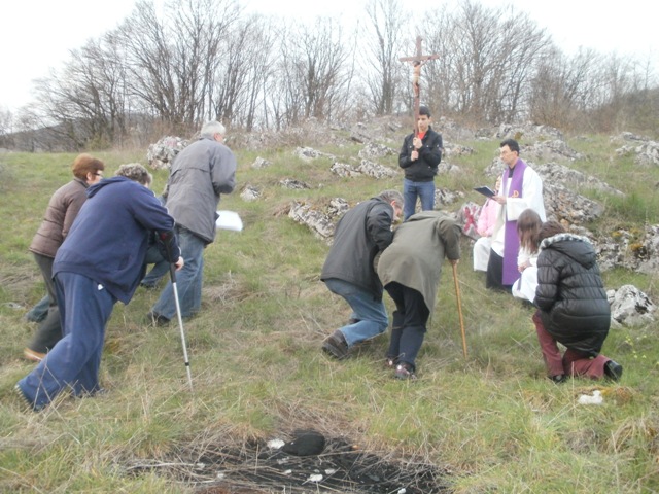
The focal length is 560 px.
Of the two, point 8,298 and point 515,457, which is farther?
point 8,298

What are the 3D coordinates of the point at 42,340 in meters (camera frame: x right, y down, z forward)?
(-2.52, 0.82, 4.92)

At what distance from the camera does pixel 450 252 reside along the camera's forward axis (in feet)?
16.1

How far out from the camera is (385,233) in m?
4.89

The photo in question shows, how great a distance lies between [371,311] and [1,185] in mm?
8929

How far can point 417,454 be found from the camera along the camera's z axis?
3.47 meters

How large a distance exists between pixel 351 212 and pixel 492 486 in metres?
2.87

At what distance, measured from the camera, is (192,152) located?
575 cm

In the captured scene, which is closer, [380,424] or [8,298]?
[380,424]

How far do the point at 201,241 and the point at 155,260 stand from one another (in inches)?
21.1

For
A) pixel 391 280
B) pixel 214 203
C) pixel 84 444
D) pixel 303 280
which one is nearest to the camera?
pixel 84 444

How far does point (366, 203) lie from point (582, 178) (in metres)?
6.22

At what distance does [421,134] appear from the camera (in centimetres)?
767

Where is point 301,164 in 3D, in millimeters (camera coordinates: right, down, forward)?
(-597, -1748, 11812)

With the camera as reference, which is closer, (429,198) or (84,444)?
(84,444)

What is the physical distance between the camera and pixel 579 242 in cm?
443

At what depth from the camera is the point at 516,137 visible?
50.5 ft

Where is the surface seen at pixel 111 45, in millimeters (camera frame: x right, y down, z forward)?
(-11323, -10467, 29125)

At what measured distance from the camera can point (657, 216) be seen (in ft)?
27.8

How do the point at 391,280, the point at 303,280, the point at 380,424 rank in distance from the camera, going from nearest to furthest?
the point at 380,424
the point at 391,280
the point at 303,280

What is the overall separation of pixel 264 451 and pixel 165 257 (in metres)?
1.84

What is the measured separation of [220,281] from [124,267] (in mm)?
2801

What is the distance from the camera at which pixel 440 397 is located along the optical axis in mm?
4188
